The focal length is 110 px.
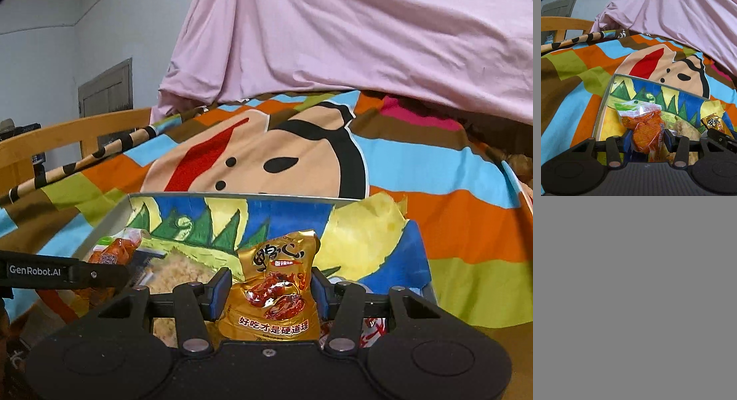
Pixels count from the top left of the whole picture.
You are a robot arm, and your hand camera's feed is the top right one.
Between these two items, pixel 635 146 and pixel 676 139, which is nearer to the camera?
pixel 676 139

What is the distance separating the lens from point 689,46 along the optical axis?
439mm

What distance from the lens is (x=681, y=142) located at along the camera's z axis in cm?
8.3

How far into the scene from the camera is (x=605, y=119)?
0.626ft

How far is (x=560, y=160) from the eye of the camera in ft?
0.17

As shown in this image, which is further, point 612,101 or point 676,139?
point 612,101

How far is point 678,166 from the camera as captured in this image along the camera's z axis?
53 mm

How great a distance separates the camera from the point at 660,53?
1.126 ft

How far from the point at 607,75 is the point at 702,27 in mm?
533

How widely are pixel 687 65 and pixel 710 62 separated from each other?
0.547ft

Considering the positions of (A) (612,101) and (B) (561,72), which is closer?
(B) (561,72)

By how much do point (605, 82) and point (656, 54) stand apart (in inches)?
7.44

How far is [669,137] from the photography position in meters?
0.11

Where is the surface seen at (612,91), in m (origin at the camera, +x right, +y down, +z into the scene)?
(-0.060, -0.014, 0.243)

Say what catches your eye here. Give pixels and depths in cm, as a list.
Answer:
- bed (564, 96): 15.0 cm
- pink sheet (707, 30): 41.3 cm
- tray (604, 96): 19.9 cm
- orange pack (647, 135): 13.0 cm
- pale snack (686, 128): 17.4 cm

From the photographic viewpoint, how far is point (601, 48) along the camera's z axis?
291 millimetres

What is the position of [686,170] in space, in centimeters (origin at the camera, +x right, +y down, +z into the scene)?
(2.7, 4.2, 5.1)

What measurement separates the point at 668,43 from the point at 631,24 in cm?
27.3
